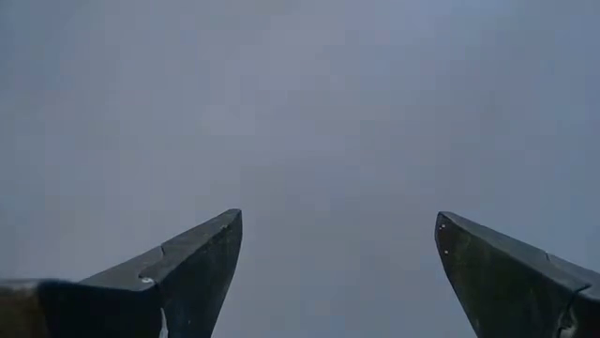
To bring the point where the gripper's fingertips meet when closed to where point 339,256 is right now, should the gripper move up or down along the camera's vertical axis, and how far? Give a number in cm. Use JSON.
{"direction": "down", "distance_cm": 4.4}

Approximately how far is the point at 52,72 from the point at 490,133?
342mm

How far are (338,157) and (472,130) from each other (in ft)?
0.374

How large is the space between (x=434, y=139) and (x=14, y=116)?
0.313 m

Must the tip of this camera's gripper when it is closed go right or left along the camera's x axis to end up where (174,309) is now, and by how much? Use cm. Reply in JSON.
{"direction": "left", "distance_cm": 3.9}

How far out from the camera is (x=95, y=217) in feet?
0.697

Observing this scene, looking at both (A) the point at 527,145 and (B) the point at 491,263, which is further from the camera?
(A) the point at 527,145

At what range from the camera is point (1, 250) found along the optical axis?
8.06 inches

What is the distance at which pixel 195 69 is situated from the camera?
22.9 cm

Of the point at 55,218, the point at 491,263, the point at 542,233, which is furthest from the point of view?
the point at 542,233

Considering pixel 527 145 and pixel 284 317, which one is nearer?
pixel 284 317

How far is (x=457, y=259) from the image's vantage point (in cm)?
8.7

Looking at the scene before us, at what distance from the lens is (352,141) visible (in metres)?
0.236

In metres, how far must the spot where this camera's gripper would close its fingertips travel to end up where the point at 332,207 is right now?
0.121

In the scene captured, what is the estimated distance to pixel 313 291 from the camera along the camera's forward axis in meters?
0.222

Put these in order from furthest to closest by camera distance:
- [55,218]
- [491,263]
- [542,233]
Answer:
[542,233], [55,218], [491,263]

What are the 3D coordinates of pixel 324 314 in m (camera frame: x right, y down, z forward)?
(0.016, 0.104, 0.221)

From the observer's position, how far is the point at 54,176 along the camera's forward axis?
0.213 metres

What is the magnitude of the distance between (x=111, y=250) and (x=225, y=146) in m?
0.108

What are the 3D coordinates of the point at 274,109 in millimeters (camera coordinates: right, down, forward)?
(-22, -48, 232)

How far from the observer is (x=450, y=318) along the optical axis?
0.231 meters

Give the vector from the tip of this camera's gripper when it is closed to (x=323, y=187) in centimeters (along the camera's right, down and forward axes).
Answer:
(0.6, -0.8, 12.1)

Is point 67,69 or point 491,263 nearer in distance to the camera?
point 491,263

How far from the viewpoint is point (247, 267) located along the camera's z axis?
219 mm

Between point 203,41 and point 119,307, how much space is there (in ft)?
0.735

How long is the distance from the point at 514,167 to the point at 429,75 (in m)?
0.103

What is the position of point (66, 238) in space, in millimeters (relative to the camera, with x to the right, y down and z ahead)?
(-165, 45, 209)
